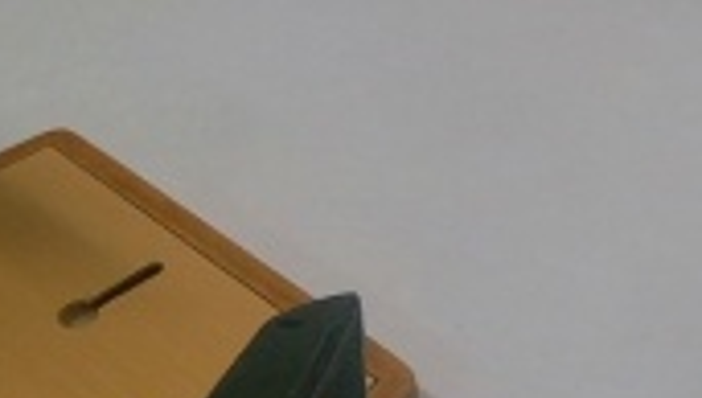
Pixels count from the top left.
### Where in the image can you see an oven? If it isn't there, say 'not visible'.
not visible

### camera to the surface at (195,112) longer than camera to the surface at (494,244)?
yes

